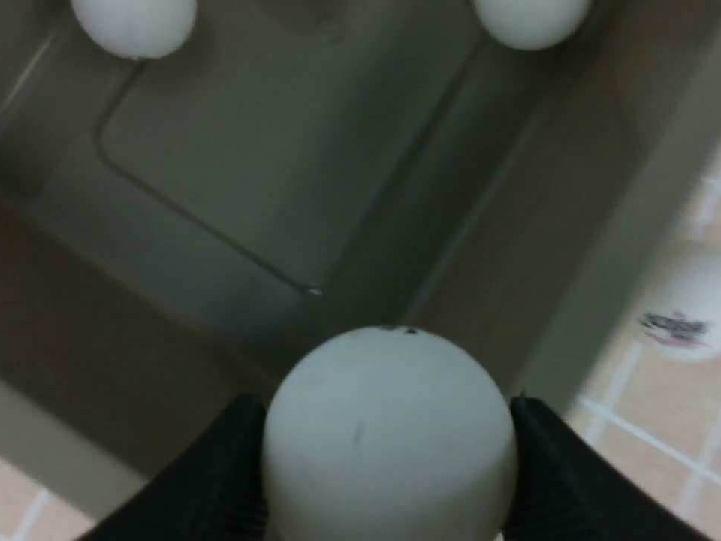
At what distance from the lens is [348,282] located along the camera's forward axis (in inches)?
9.21

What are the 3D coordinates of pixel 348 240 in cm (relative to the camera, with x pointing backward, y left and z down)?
(-23.5, 0.4, -1.1)

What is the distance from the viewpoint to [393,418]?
92mm

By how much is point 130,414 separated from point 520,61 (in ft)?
0.579

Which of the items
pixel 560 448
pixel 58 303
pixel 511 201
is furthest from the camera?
pixel 511 201

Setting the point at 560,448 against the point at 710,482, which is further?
the point at 710,482

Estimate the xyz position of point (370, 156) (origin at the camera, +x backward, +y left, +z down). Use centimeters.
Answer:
(-23.8, -0.4, -4.0)

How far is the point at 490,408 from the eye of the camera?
0.323ft

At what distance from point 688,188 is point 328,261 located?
11.8 centimetres

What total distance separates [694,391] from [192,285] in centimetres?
17.9

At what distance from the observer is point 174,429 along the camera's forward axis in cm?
17.5

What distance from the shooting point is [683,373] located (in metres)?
0.239

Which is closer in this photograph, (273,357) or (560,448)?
(560,448)

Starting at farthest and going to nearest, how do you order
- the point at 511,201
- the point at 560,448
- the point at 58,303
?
1. the point at 511,201
2. the point at 58,303
3. the point at 560,448

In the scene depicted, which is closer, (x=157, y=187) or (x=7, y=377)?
(x=7, y=377)

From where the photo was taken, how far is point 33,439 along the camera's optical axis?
0.147 metres

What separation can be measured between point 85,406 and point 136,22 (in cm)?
11.8

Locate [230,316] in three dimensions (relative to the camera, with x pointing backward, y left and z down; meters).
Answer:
(-0.231, 0.044, 0.016)

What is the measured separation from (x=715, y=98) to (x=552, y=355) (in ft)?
0.234

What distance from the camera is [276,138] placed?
0.780 ft

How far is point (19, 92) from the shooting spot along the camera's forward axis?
0.780 feet

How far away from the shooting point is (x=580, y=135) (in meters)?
0.207

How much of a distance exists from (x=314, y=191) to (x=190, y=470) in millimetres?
157
